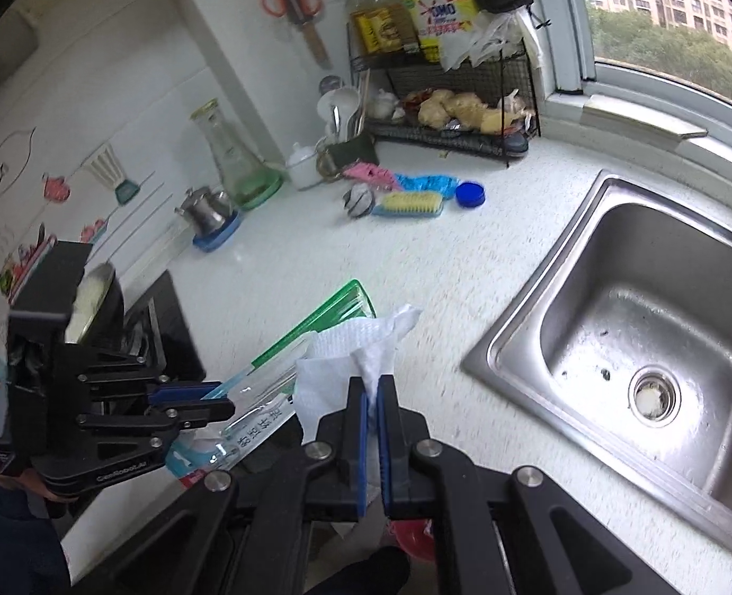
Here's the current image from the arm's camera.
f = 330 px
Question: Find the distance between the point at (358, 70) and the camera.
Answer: 581 millimeters

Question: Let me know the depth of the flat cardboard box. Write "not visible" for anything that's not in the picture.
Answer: not visible

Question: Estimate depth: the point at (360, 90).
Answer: 521 millimeters

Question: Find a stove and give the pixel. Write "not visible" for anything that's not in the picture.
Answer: (166, 322)

